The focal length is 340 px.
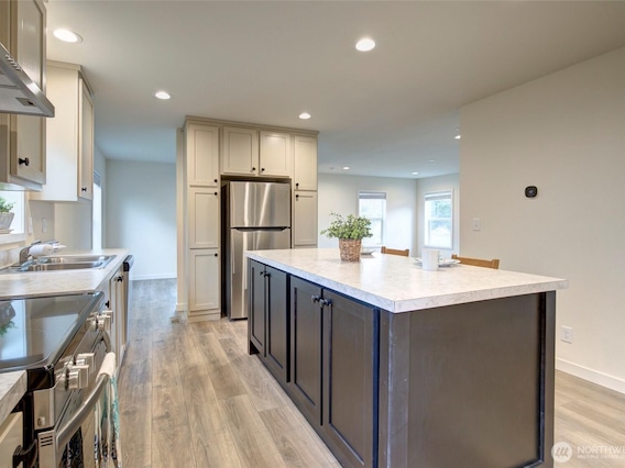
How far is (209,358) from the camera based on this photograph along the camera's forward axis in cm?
289

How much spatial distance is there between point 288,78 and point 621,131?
246cm

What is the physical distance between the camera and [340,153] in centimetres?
605

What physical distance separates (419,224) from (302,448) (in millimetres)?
8279

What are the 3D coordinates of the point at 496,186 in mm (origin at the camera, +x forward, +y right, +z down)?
(3281, 1733, -452)

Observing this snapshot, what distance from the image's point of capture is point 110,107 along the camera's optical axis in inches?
138

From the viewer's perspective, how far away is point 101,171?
19.0ft

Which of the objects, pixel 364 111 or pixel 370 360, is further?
pixel 364 111

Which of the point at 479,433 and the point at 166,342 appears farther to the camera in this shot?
the point at 166,342

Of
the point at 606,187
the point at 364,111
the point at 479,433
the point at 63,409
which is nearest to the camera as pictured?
the point at 63,409

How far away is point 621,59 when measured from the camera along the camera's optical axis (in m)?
2.45

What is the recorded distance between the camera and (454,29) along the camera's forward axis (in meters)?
2.17

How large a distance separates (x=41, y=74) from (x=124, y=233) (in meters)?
5.51

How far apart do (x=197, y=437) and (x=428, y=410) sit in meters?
1.27

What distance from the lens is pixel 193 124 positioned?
389 centimetres

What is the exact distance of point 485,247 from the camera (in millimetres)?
3400

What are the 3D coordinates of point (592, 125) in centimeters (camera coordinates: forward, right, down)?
(260, 206, -80)

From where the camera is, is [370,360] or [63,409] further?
[370,360]

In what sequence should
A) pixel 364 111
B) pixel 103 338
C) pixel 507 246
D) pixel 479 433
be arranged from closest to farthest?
pixel 103 338 < pixel 479 433 < pixel 507 246 < pixel 364 111

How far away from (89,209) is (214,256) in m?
2.18

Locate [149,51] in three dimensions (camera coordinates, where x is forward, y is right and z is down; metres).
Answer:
(2.37, -1.16, -1.30)

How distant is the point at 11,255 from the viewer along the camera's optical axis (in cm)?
212

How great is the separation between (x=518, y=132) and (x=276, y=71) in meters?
2.17
